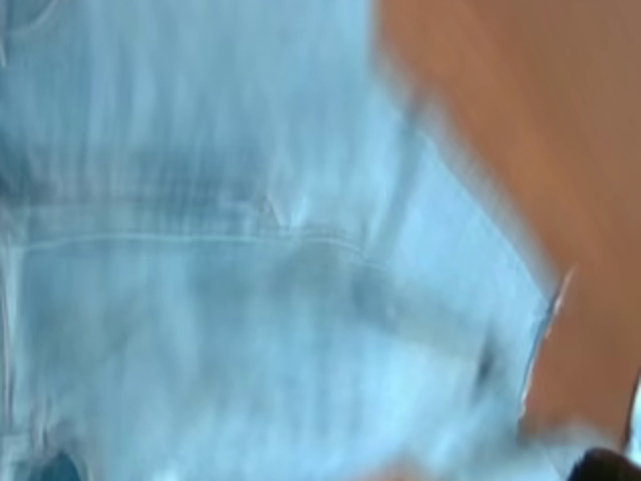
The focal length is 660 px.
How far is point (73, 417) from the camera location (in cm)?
31.1

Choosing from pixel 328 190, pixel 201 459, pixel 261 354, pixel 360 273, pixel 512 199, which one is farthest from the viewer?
pixel 512 199

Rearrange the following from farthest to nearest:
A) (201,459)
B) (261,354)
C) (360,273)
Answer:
1. (360,273)
2. (261,354)
3. (201,459)

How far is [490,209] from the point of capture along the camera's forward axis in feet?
1.836

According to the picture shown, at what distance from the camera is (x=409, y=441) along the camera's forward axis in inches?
19.90

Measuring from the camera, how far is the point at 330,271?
1.411 ft

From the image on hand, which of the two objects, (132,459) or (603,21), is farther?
(603,21)

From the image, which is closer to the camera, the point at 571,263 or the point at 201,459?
the point at 201,459

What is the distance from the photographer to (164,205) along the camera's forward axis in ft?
1.110

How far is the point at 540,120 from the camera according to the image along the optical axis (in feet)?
1.982

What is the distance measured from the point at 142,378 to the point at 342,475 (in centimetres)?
18.4

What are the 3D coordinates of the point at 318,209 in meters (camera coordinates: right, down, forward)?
(-0.002, -0.020, 0.418)

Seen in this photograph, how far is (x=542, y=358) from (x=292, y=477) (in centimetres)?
32.0

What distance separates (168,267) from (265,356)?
0.091 m

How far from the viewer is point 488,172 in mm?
553

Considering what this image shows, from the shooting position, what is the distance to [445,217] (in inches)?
20.26

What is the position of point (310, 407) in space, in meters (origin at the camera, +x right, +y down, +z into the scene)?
(-0.008, 0.108, 0.428)

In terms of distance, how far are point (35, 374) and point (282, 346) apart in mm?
155

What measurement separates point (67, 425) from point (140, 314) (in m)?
0.064

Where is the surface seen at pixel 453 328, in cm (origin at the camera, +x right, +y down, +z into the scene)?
(10.4, 7.0, 53.5)

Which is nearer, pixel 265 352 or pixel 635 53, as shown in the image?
pixel 265 352

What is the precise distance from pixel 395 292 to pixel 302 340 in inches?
3.69

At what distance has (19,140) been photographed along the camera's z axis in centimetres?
28.2
